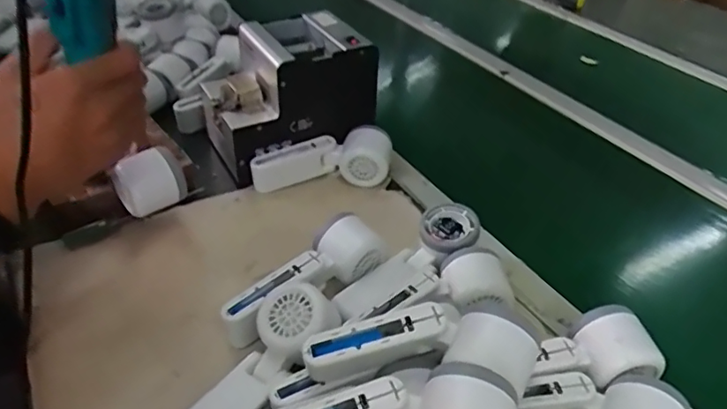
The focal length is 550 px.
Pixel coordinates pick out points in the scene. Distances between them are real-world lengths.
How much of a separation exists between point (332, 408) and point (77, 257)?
0.297 m

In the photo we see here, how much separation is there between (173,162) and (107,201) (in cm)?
7.7

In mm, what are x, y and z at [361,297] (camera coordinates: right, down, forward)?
(-2, 83, 493)

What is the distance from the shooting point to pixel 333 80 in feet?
1.927

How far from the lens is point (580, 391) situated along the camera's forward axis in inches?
15.87

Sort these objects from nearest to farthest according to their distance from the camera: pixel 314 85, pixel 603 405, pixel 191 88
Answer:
pixel 603 405 → pixel 314 85 → pixel 191 88

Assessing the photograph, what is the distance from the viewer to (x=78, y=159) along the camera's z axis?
39.0cm

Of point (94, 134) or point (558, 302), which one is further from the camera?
point (558, 302)

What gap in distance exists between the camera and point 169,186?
523mm

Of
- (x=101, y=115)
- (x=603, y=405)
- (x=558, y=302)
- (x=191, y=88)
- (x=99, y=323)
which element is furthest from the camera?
(x=191, y=88)

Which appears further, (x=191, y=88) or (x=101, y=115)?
(x=191, y=88)

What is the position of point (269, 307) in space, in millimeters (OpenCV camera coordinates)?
(-73, 79, 427)

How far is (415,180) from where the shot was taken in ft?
2.129

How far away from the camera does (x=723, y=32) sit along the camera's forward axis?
6.477 ft

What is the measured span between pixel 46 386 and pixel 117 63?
249mm

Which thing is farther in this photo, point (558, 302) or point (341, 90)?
point (341, 90)

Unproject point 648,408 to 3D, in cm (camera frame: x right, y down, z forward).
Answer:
(19.8, 14.2, 38.4)

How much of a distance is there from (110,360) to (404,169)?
368mm

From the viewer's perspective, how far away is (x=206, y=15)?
31.12 inches

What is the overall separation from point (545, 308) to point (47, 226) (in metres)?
0.456

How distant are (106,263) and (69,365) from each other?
0.100 m

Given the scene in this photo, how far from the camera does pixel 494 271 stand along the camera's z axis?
1.575ft

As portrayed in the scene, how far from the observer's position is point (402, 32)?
1405 millimetres
